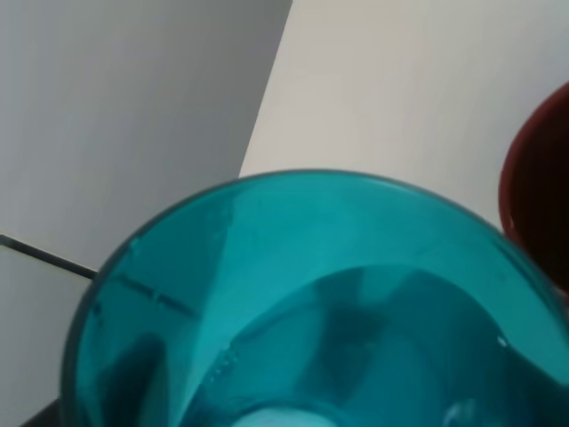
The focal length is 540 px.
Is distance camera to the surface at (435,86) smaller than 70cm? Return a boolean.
True
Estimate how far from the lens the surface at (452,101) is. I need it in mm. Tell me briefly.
The camera is separated from the surface at (452,101) by 282mm.
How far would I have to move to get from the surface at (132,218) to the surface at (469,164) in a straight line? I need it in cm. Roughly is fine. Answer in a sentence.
Taking depth into account, the surface at (132,218) and the surface at (469,164) are 27cm apart.
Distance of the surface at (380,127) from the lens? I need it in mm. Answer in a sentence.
The camera sees the surface at (380,127) at a depth of 302mm.
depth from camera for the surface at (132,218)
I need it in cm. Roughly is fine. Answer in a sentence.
From the viewpoint of this photo, the surface at (132,218) is 43cm away.
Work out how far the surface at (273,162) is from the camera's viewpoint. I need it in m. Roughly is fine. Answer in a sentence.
The camera sees the surface at (273,162) at a depth of 0.34m.
